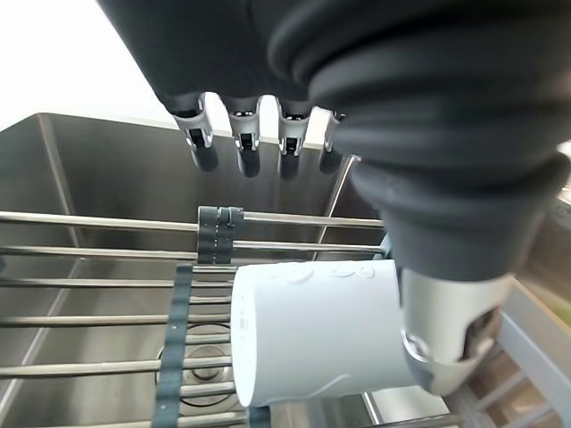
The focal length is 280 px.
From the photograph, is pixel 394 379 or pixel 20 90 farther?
pixel 20 90

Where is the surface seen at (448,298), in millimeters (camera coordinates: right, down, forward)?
(34, 15, 60)

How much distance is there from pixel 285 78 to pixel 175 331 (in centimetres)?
20.0

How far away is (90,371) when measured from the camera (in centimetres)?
19.0

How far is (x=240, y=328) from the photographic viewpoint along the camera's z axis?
0.16 meters

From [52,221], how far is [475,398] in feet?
1.08

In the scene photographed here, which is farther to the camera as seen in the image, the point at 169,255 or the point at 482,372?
the point at 169,255

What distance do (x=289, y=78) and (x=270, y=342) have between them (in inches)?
4.30

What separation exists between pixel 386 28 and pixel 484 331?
66 millimetres

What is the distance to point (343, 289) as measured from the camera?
140 mm

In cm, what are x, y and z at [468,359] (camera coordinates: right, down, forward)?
(4.4, 3.3, 7.0)

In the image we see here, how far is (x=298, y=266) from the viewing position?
15.1 cm

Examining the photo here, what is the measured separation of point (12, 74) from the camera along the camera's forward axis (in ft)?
1.36

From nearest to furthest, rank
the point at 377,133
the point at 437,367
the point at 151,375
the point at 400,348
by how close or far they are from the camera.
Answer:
1. the point at 377,133
2. the point at 437,367
3. the point at 400,348
4. the point at 151,375

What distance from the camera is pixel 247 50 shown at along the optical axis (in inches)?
2.88

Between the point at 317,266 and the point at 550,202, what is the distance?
0.11 metres

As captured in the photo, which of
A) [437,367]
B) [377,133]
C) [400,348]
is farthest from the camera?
[400,348]

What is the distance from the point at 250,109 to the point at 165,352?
176 millimetres

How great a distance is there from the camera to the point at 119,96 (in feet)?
1.49

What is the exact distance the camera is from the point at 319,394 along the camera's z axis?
0.14m

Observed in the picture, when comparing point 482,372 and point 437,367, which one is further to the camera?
point 482,372

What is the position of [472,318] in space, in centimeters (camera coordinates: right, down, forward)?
(4.0, 2.0, 6.2)

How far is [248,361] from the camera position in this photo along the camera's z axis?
14.2cm
